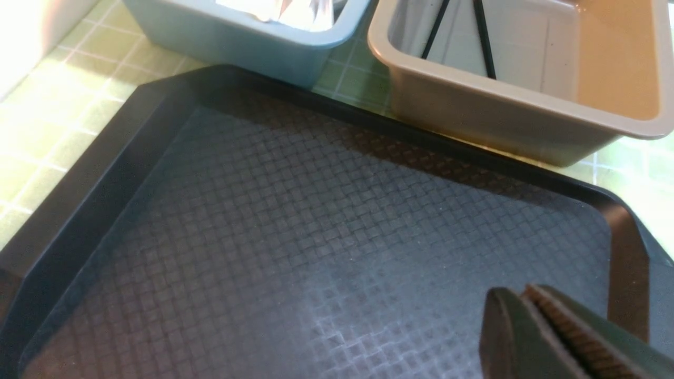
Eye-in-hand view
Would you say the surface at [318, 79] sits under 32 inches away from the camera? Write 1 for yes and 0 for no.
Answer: 1
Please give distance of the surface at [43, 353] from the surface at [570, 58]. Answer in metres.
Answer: 0.528 metres
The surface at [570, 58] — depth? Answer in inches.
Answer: 19.7 inches
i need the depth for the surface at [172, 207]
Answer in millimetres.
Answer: 363 millimetres
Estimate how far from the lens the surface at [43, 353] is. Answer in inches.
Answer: 11.8 inches
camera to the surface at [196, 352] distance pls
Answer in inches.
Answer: 12.2 inches
